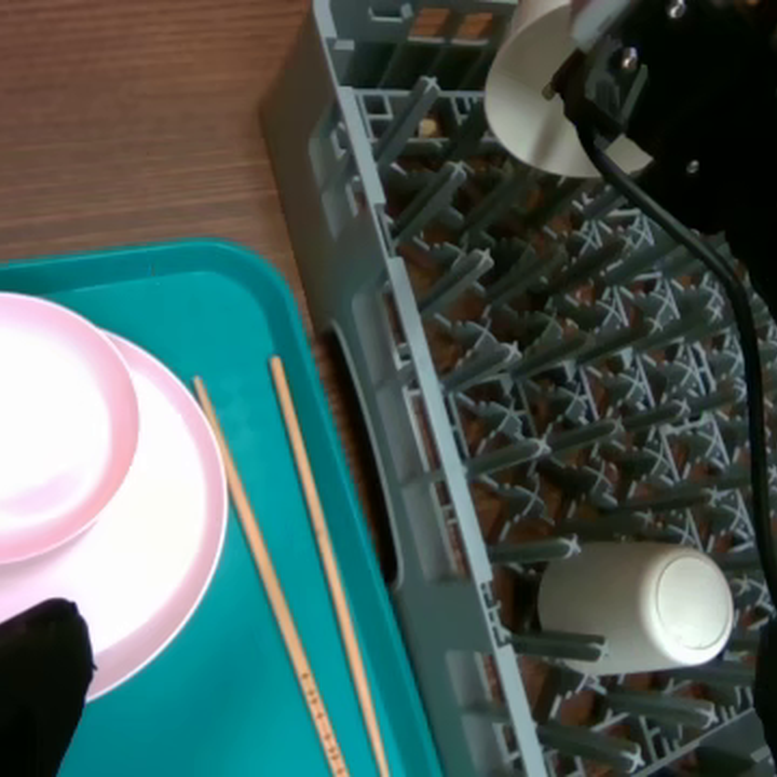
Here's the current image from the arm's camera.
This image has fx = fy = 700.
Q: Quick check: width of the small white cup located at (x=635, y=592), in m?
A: 0.063 meters.
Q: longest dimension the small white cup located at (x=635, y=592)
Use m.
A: 0.105 meters.
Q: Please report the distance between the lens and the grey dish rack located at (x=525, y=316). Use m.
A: 0.470 meters.
